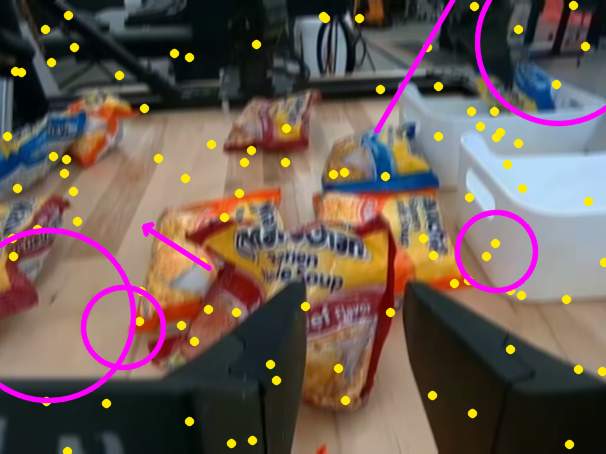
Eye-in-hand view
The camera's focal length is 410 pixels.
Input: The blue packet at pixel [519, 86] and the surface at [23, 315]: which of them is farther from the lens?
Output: The blue packet at pixel [519, 86]
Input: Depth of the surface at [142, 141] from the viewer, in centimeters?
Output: 56.4 centimetres
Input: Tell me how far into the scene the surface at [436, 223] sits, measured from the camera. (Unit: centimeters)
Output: 31.3 centimetres
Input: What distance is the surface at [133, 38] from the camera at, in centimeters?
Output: 125.0 centimetres
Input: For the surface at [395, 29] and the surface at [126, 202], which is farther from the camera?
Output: The surface at [395, 29]
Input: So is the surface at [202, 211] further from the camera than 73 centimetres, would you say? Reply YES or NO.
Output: NO
